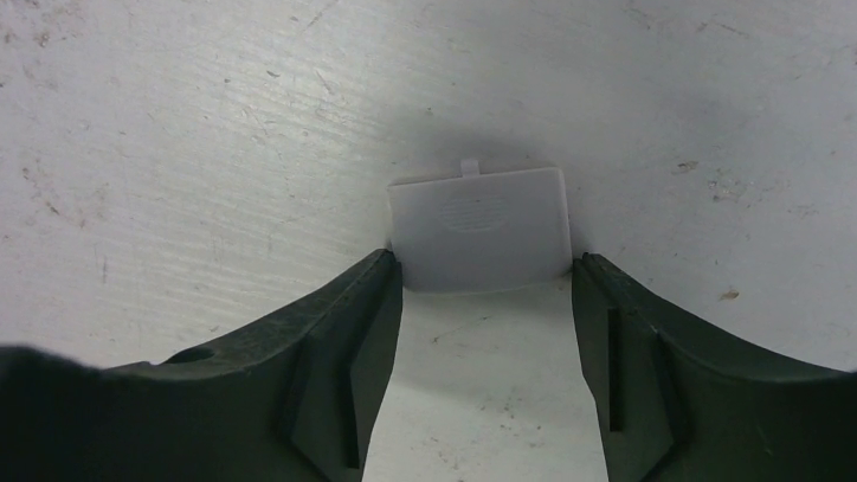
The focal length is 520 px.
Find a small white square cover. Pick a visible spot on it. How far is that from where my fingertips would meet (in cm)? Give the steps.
Where the fingertips would meet: at (485, 260), depth ≈ 14.9 cm
Small white square cover: at (479, 224), depth ≈ 13.9 cm
Ahead = object depth − fingertip depth = 13.9 − 14.9 = -1.0 cm
Right of the fingertips ≈ -0.1 cm
Down from the fingertips ≈ -1.1 cm
Total distance = √(ahead² + right² + down²) = √((-1.0)² + (-0.1)² + (-1.1)²) = 1.5 cm
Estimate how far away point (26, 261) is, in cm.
15.3
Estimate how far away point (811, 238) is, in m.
0.14
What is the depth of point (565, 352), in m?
0.16
